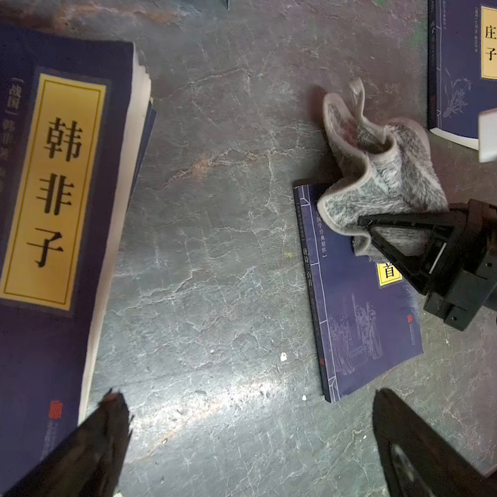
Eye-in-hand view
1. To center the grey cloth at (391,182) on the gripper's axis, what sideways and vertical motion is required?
right 113 millimetres, up 30 millimetres
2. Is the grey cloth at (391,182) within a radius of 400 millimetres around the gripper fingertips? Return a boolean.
true
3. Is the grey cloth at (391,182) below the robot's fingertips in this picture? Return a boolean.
false
